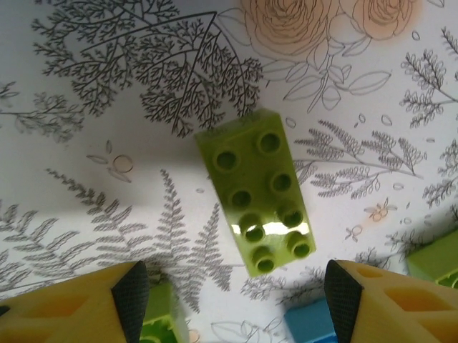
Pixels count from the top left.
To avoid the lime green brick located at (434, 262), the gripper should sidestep left.
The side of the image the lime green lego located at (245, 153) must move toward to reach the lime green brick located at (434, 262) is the right.
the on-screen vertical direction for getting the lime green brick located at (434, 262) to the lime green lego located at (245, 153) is up
